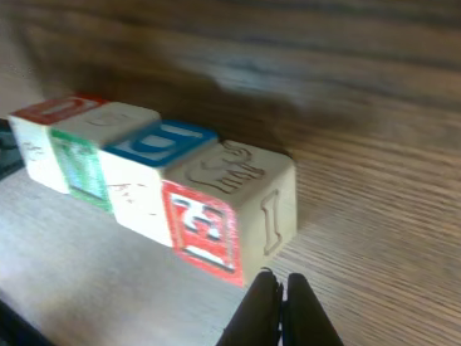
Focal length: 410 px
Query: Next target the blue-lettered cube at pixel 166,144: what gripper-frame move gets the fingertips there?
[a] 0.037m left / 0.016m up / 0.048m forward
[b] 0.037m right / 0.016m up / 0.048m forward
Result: a
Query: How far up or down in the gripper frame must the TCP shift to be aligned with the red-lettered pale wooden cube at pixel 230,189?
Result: 0.014m up
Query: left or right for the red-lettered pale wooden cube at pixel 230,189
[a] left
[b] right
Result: a
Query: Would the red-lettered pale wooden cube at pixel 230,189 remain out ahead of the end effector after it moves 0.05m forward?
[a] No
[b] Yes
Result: a
